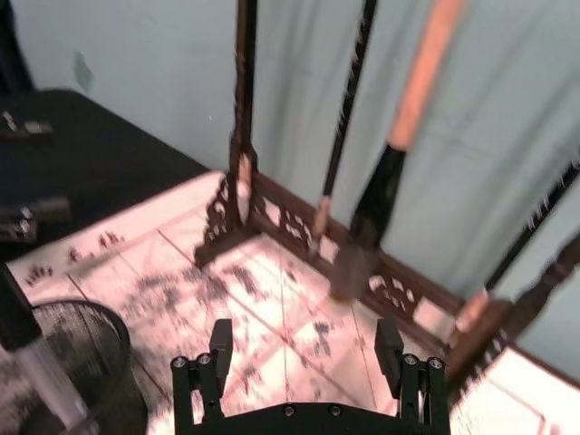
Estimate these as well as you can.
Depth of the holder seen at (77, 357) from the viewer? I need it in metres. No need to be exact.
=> Maybe 0.25 metres.
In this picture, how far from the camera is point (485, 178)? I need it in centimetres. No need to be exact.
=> Estimated at 30 centimetres.
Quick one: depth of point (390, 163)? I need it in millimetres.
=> Maybe 202 millimetres.
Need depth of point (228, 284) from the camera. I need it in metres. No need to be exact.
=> 0.36 metres, roughly.
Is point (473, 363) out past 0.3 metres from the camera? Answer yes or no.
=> no
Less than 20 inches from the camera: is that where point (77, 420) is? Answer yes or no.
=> yes
